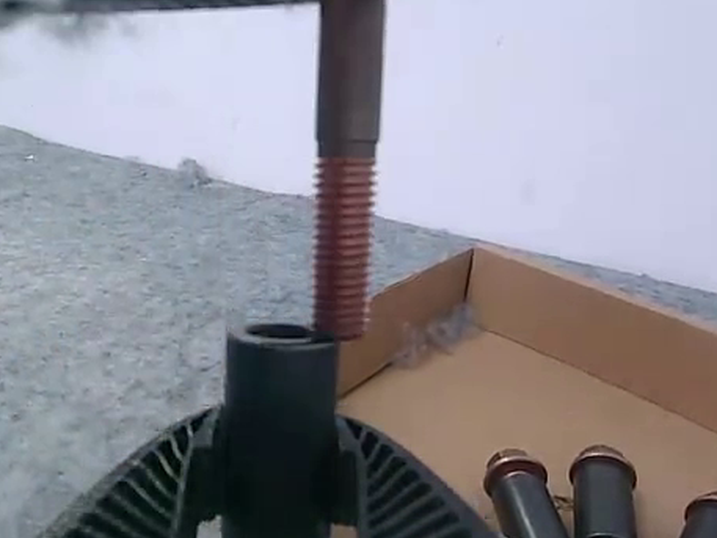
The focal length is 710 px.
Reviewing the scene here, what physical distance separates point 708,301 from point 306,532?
39.3 cm

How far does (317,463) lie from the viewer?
11.6 centimetres

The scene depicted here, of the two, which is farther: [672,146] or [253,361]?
[672,146]

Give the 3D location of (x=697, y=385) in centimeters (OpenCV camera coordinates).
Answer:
(14.0, 4.8, 30.8)

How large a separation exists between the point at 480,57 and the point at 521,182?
0.085 meters

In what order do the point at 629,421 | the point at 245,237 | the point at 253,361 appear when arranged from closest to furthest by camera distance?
the point at 253,361
the point at 629,421
the point at 245,237

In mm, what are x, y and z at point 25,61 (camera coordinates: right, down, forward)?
(-305, -190, 635)

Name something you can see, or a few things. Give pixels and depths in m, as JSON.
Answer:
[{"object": "black sleeve", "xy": [278, 391], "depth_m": 0.111}]

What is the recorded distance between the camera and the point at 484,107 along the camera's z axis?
1.534ft

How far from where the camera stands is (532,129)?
1.508ft

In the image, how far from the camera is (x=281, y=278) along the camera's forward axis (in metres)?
0.429

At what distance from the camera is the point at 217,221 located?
50.0 cm

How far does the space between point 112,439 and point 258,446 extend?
19.5 cm

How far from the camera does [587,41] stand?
42.2cm

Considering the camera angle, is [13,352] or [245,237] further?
[245,237]

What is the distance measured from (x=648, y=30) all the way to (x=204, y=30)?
31.0cm

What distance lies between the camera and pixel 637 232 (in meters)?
0.460

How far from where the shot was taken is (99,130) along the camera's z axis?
63.1 centimetres
